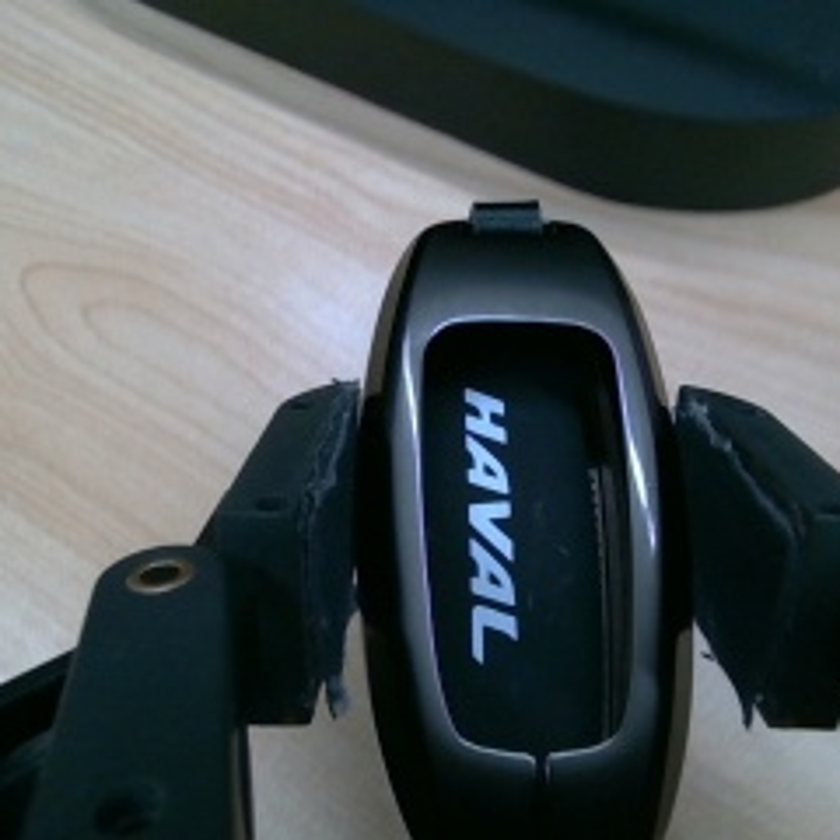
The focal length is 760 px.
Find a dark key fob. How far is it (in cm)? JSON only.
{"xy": [523, 558], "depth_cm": 8.5}
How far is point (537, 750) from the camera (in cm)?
7.7
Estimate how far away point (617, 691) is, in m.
0.08
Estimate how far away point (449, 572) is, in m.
0.08
